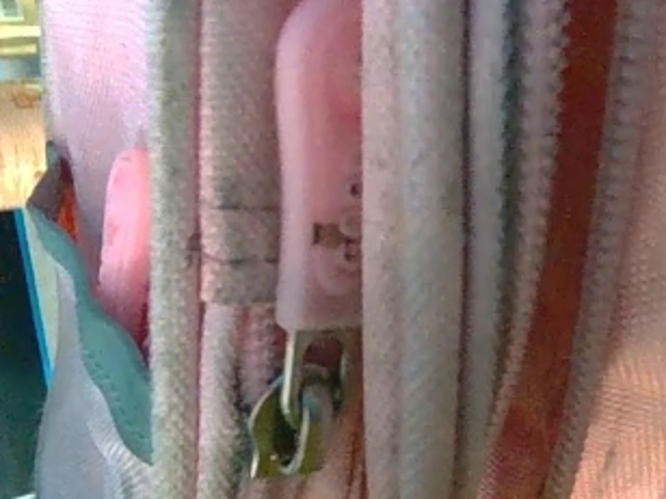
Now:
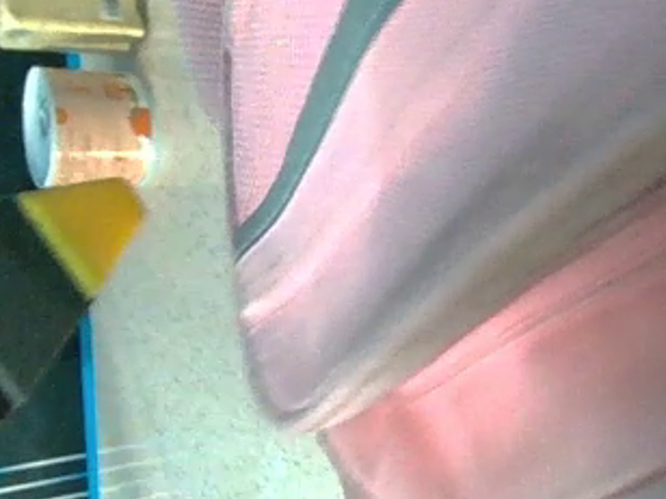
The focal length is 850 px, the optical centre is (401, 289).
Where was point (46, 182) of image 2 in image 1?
out of view
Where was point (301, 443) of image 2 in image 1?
hidden
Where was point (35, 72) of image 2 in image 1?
out of view
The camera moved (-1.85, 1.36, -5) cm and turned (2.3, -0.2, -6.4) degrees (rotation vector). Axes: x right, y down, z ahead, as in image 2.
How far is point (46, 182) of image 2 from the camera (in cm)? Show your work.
Match in image 1: out of view, so can't triangulate
Estimated depth ≈ 51.7 cm
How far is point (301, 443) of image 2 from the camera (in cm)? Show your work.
Match in image 1: hidden, so can't triangulate
Estimated depth ≈ 40.6 cm
